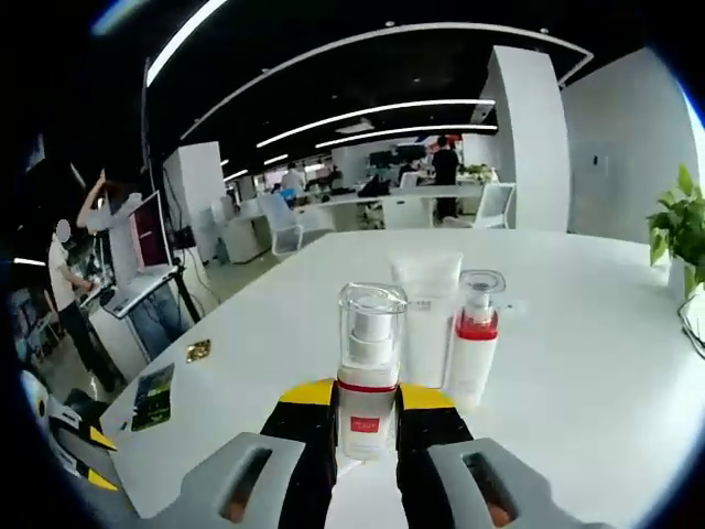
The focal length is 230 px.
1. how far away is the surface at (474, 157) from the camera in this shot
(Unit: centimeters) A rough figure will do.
451 cm
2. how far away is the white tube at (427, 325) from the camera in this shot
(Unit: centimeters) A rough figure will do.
19 cm
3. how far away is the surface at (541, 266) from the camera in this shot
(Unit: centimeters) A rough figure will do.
51 cm
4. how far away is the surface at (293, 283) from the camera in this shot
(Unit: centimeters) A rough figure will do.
63 cm
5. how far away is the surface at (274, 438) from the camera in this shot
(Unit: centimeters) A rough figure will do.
6 cm
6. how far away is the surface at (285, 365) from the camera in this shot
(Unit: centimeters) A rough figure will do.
34 cm
